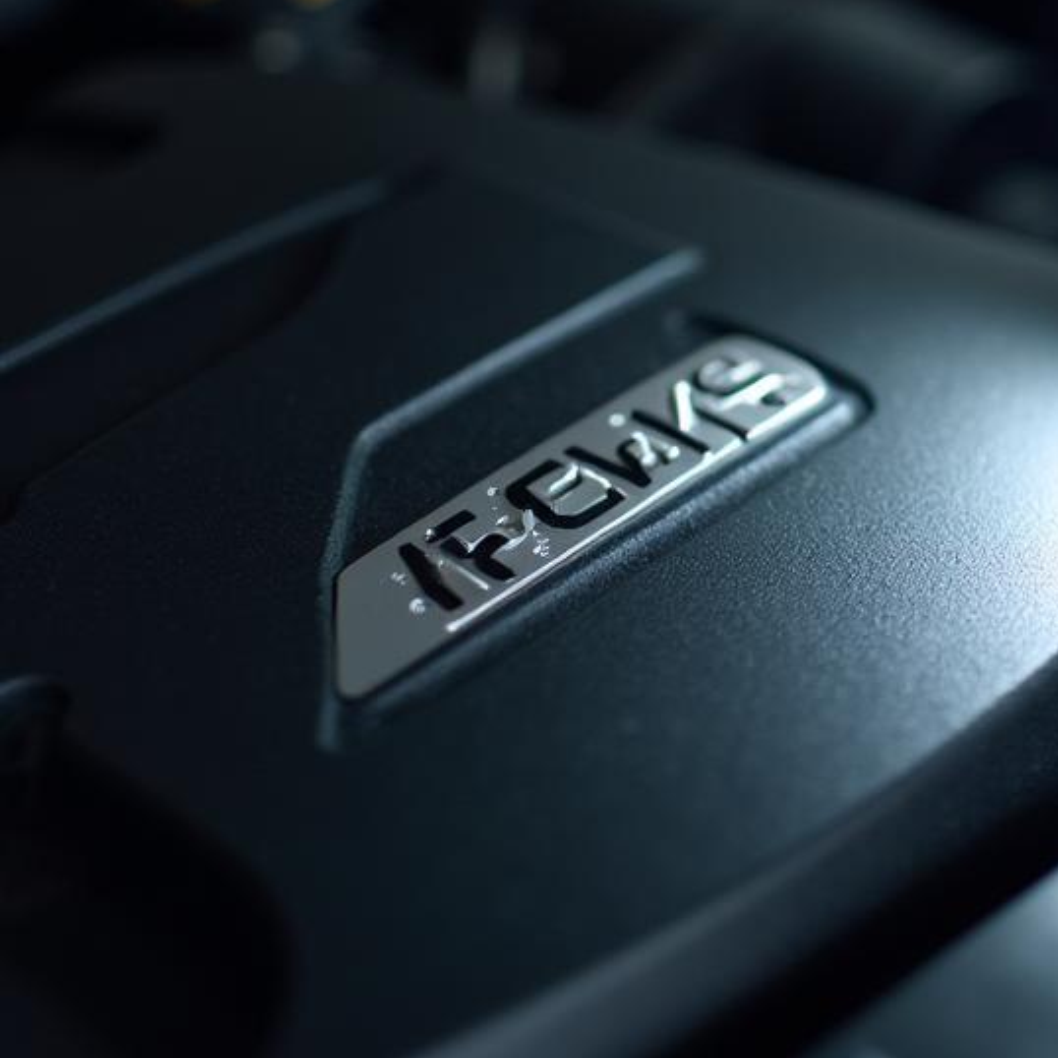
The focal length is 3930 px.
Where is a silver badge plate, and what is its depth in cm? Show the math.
Position in the image: (567, 504)
Edges: (337, 644), (795, 358)
Size in the image = √((795 - 337)² + (644 - 358)²) = 540 px
Actual size ≈ 6.6 cm
Distance = focal length × actual size / size in the image = 3930 × 6.6 / 540 = 48.0 cm
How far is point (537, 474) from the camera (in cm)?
48.2
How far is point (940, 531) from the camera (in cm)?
47.5
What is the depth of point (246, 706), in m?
0.452
